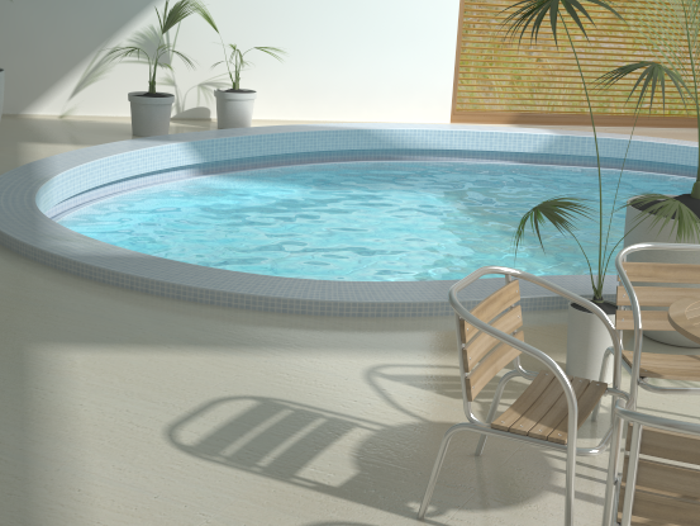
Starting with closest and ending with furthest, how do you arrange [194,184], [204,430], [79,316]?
[204,430] → [79,316] → [194,184]

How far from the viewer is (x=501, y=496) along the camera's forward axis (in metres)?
3.79

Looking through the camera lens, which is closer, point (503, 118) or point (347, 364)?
point (347, 364)

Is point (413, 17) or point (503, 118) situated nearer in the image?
point (413, 17)

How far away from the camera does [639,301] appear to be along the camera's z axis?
4212 millimetres

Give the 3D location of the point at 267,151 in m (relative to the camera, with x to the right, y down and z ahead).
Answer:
(-0.76, -1.03, 10.38)

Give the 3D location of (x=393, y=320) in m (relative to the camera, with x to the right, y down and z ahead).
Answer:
(0.21, 0.28, 5.53)

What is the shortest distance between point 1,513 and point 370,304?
2.37 meters

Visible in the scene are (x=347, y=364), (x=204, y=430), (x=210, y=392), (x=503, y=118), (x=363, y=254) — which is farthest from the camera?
(x=503, y=118)

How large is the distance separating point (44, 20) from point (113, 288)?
18.7 feet

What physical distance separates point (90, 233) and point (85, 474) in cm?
420

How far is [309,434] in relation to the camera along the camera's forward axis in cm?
420

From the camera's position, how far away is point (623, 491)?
2.78 metres

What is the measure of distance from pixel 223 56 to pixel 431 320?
6.36 m

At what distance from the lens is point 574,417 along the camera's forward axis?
3276mm

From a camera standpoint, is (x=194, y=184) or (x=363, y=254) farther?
(x=194, y=184)

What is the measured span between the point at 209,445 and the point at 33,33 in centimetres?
761

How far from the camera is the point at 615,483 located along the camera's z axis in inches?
123

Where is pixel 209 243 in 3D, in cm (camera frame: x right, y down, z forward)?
(-95, -13, 773)

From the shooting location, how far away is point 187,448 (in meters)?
4.03

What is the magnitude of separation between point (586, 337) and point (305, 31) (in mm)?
7314

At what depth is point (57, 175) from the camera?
314 inches

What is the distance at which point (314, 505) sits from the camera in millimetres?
3674
